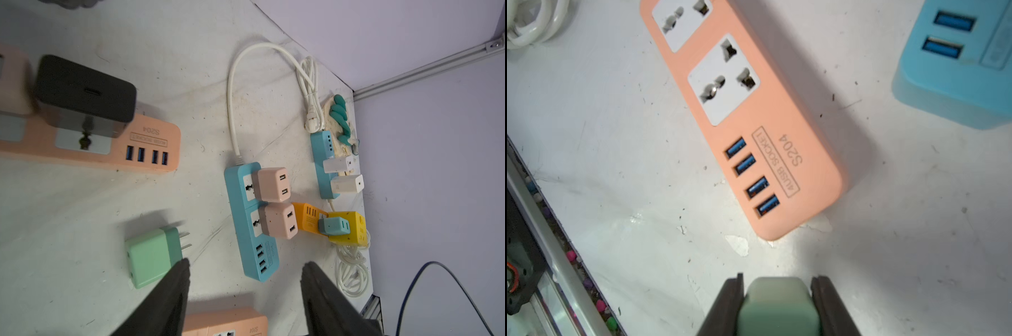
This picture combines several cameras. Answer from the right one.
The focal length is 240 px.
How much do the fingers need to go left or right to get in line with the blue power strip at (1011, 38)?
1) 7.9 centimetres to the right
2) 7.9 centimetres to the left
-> 1
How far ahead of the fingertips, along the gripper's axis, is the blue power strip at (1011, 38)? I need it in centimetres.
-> 2.6 centimetres
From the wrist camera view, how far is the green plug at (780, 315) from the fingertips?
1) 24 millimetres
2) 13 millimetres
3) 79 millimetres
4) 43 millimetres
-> 1
